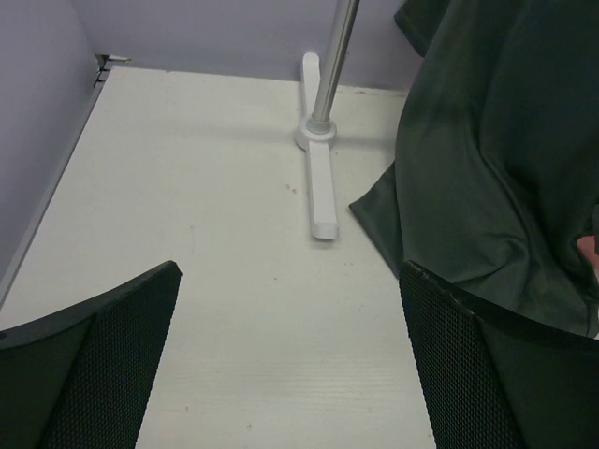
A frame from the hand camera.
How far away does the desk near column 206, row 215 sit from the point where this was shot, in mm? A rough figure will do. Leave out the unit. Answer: 463
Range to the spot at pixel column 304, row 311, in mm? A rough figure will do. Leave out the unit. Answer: 408
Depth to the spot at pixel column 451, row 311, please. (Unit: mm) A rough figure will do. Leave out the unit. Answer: 97
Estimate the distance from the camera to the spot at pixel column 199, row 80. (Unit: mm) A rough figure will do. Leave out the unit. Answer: 607
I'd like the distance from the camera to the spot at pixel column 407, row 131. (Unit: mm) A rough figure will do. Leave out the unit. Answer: 530
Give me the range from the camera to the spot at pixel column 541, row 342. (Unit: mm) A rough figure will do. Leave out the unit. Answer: 67
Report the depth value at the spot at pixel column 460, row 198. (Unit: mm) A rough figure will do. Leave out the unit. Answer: 489
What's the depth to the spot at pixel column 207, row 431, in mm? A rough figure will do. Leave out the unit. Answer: 335
